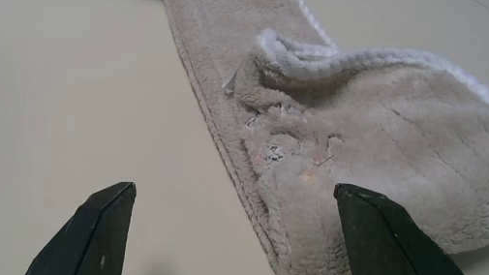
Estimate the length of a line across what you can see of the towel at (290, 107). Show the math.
Real size ≈ 11.3 cm
Edge pixels: (214, 138), (425, 52)
Size in pixels = √((425 − 214)² + (138 − 52)²) = 228 px
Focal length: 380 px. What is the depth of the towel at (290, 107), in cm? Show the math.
Depth = focal length × real size / size in pixels = 380 × 11.3 / 228 = 18.8 cm
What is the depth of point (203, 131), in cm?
20.1
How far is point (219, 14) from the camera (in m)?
0.263
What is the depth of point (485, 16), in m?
0.383
